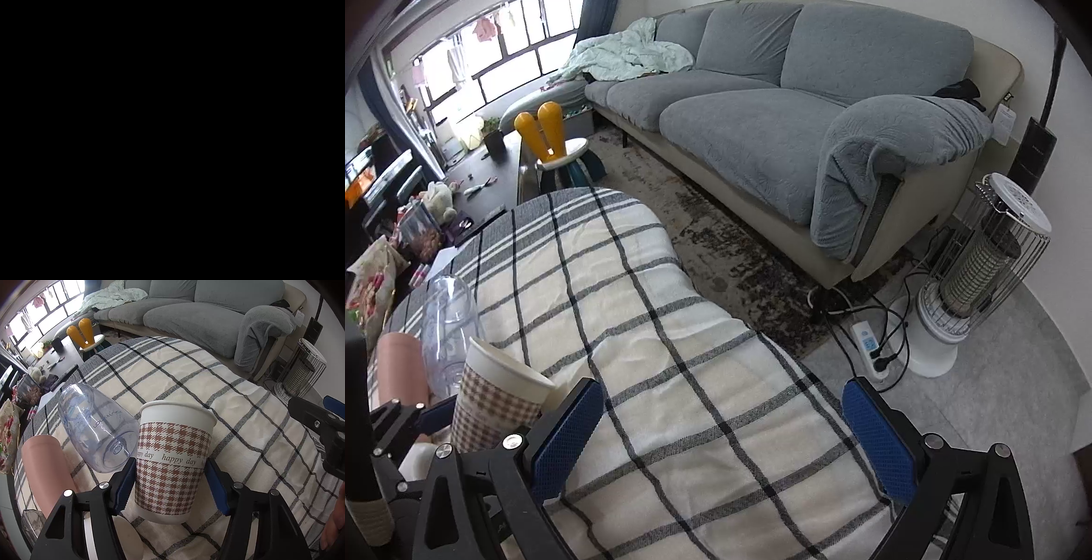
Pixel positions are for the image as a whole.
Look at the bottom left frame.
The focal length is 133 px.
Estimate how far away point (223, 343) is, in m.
0.462
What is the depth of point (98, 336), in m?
0.846
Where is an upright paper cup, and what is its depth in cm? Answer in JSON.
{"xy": [172, 462], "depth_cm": 8.8}
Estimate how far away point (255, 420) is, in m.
0.158
